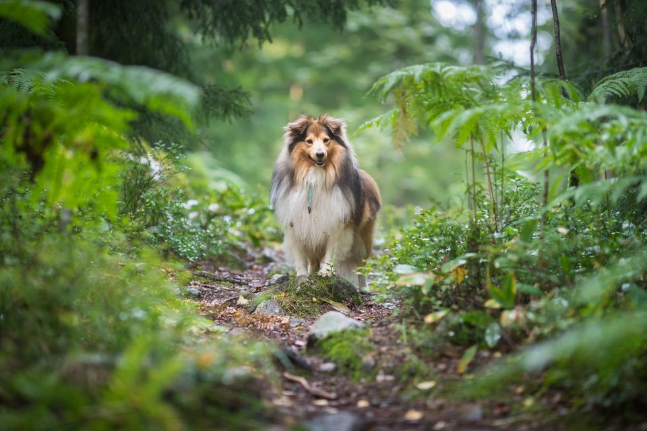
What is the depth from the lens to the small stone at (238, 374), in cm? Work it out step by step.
Edges: (221, 380), (250, 370)
Real size across the line of sight ≈ 15.9 cm
Size in the image = √((250 - 221)² + (380 - 370)²) = 31 px
Focal length ≈ 560 px
Depth = focal length · real size / size in the image = 560 · 15.9 / 31 = 287.2 cm
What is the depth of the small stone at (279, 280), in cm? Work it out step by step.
Edges: (269, 281), (287, 278)
Real size across the line of sight ≈ 21.6 cm
Size in the image = √((287 - 269)² + (281 - 278)²) = 18 px
Depth = focal length · real size / size in the image = 560 · 21.6 / 18 = 672.0 cm
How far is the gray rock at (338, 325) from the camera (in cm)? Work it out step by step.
Edges: (306, 341), (363, 324)
Real size across the line of sight ≈ 41.9 cm
Size in the image = √((363 - 306)² + (341 - 324)²) = 59 px
Depth = focal length · real size / size in the image = 560 · 41.9 / 59 = 397.7 cm
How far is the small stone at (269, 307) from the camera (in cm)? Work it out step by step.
Edges: (254, 312), (283, 310)
Real size across the line of sight ≈ 26.0 cm
Size in the image = √((283 - 254)² + (312 - 310)²) = 29 px
Depth = focal length · real size / size in the image = 560 · 26.0 / 29 = 502.1 cm
